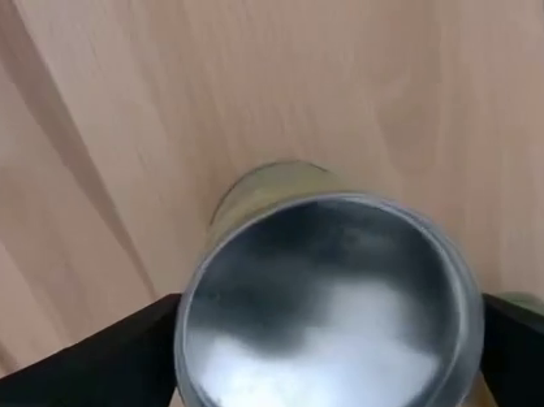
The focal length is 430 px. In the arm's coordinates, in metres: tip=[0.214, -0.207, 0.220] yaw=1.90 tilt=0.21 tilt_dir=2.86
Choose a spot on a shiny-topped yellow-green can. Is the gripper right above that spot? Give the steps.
Shiny-topped yellow-green can: pixel (329, 330)
Going straight down, the gripper lands at: (335, 308)
Error right in the image ≈ -0.004 m
Error up in the image ≈ -0.001 m
Image right, in the arm's axes = (cos(yaw), sin(yaw)) = (cos(1.90), sin(1.90)) = (-0.323, 0.946)
Image up, in the arm's axes = (-sin(yaw), cos(yaw)) = (-0.946, -0.323)
Move = error right · image right + error up · image up = -0.004 · (-0.323, 0.946) + (-0.001) · (-0.946, -0.323) = (0.002, -0.003) m
Target = tip + move = (0.214, -0.207) + (0.002, -0.003) = (0.216, -0.210) m
Length of the move = √(0.002² + (-0.003)²) = 0.004 m
Lined up (within 0.02 m)? 0.004 < 0.02, so yes
